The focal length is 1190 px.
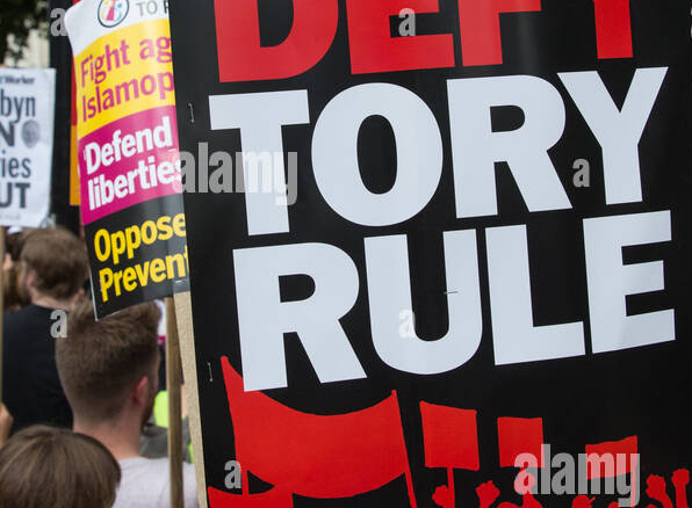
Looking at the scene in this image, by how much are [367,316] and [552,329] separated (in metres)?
0.33

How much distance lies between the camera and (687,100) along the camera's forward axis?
2.19m

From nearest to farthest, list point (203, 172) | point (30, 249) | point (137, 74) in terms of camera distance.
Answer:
point (203, 172), point (137, 74), point (30, 249)

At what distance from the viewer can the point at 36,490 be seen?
8.04 ft

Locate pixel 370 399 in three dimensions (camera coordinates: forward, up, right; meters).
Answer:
(1.98, -0.24, 0.04)

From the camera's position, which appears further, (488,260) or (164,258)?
(164,258)

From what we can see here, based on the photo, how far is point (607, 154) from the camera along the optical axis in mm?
2137

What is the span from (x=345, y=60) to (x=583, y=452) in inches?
30.6

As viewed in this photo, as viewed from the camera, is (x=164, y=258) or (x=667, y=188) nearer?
(x=667, y=188)

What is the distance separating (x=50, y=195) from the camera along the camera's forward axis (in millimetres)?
6261

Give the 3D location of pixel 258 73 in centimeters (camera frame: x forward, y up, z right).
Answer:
(195, 30, -14)

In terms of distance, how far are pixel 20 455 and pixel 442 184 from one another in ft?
3.69

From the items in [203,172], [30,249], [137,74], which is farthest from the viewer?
[30,249]

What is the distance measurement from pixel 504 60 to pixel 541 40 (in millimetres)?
82

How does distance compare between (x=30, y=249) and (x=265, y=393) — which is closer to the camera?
(x=265, y=393)

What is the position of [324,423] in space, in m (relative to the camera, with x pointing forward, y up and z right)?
(1.95, -0.28, -0.04)

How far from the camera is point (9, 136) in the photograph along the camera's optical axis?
5.90 m

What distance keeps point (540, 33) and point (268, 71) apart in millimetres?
495

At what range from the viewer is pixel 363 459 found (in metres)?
1.97

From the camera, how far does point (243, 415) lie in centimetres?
191

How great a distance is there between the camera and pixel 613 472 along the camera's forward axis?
2.09m

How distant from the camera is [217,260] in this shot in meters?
1.91

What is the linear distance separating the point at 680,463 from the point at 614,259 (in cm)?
38
